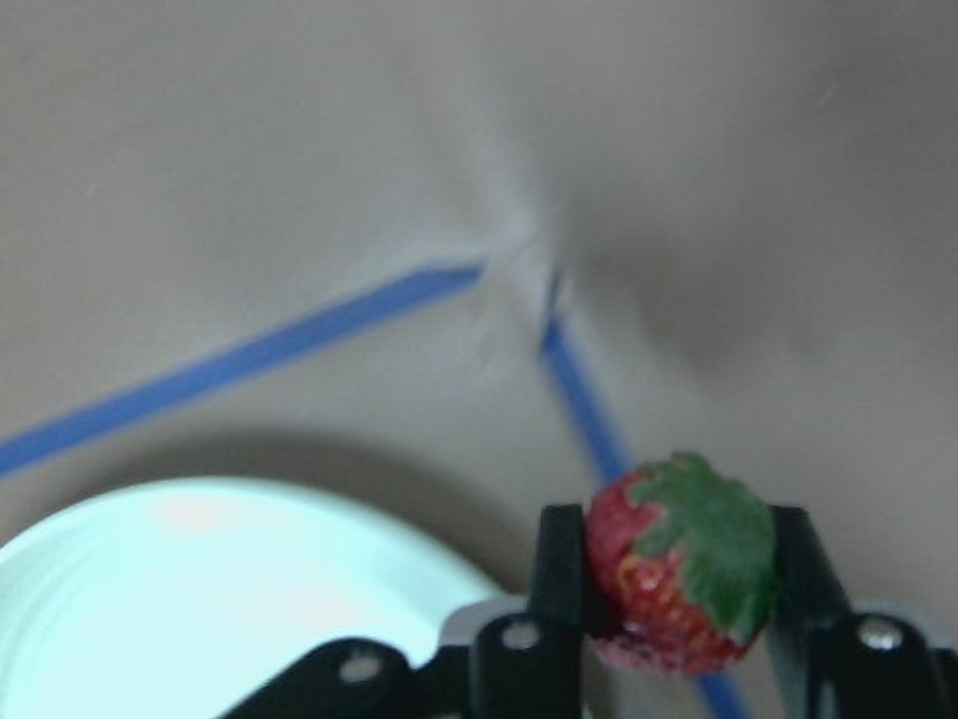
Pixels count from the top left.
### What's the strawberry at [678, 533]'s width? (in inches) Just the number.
1.1

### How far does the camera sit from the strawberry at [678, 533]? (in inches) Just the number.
5.3

